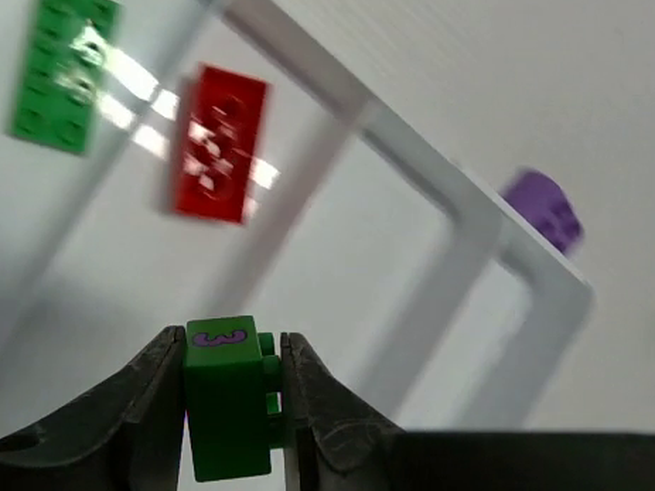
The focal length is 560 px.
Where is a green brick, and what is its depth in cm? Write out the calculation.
Pixel: (62, 77)
Edge pixels: (26, 56), (104, 75)
Size in the image = sqrt((104 - 26)^2 + (75 - 56)^2) = 80 px
Actual size: about 3.1 cm
Distance from the camera = focal length * actual size / size in the image = 560 * 3.1 / 80 = 21.7 cm
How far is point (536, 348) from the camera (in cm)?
33.6
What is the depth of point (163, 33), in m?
0.244
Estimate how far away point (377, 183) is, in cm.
29.6
